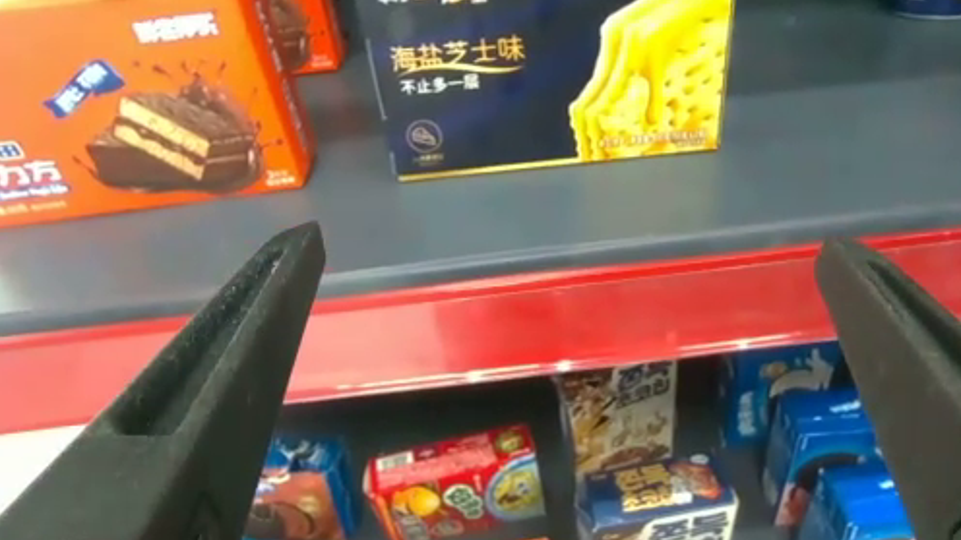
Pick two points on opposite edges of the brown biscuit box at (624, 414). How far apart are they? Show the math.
Real size ≈ 11.1 cm
Edge pixels: (564, 426), (675, 405)
Apparent size = √((675 − 564)² + (426 − 405)²) = 113 px
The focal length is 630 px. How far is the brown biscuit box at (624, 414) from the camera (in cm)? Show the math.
Distance from the camera = focal length × real size ÷ apparent size = 630 × 11.1 ÷ 113 = 61.9 cm
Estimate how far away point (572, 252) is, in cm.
25.7
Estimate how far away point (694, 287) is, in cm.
25.7
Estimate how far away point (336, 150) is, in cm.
35.0
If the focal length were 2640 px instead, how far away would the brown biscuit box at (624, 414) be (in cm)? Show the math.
Distance from the camera = focal length × real size ÷ apparent size = 2640 × 11.1 ÷ 113 = 259.3 cm
